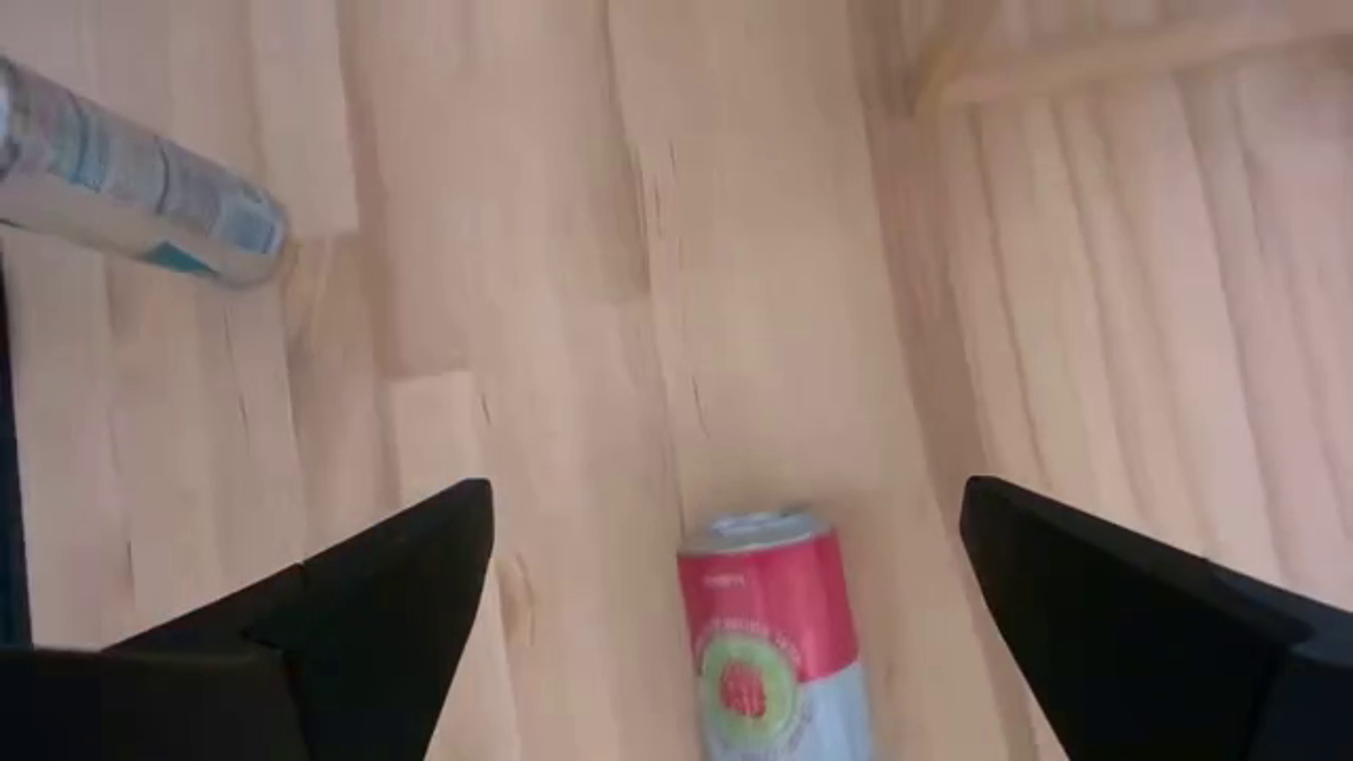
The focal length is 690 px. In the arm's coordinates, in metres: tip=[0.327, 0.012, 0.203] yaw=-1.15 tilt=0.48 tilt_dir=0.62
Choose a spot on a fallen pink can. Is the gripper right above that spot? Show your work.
Fallen pink can: at (772, 647)
Where the gripper would land: (740, 473)
Gap right in the picture: about 0.013 m
Gap up in the picture: about -0.064 m
Picture right, in the arm's axes = (cos(yaw), sin(yaw)) = (cos(-1.15), sin(-1.15)) = (0.408, -0.913)
Picture up, in the arm's axes = (-sin(yaw), cos(yaw)) = (0.913, 0.408)
Move = gap right * picture right + gap up * picture up = 0.013 * (0.408, -0.913) + (-0.064) * (0.913, 0.408) = (-0.053, -0.038) m
Goal = tip + move = (0.327, 0.012) + (-0.053, -0.038) = (0.274, -0.026) m
Distance to move = sqrt((-0.053)^2 + (-0.038)^2) = 0.065 m
Lined up (within 0.02 m)? 0.065 >= 0.02, so no
